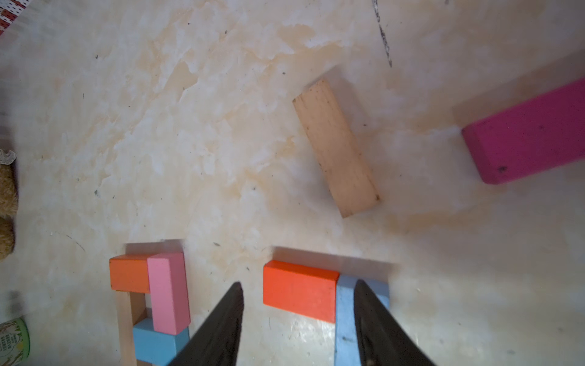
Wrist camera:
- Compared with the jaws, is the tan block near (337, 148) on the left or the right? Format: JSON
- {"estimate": "right"}
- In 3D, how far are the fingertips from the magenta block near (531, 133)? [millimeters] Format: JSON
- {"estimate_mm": 122}
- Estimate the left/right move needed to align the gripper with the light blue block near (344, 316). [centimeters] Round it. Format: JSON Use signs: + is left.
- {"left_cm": -3}
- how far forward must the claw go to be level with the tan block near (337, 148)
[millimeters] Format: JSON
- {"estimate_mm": 51}
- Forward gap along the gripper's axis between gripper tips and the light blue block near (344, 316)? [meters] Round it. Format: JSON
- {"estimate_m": 0.01}
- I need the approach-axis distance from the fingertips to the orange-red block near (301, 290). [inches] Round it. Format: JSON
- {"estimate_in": 1}
